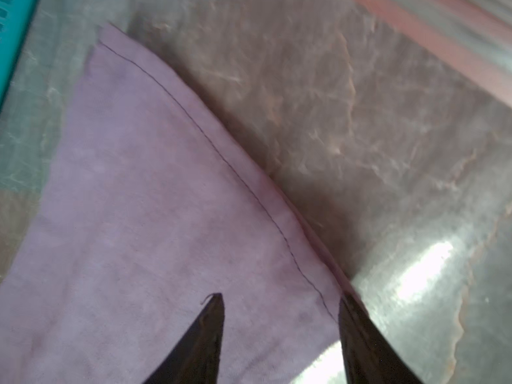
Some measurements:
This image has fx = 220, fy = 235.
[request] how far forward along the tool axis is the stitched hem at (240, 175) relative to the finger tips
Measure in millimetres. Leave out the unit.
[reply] 63
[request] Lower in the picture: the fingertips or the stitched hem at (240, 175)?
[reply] the fingertips
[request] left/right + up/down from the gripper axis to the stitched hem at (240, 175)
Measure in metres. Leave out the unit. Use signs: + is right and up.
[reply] -0.025, 0.030
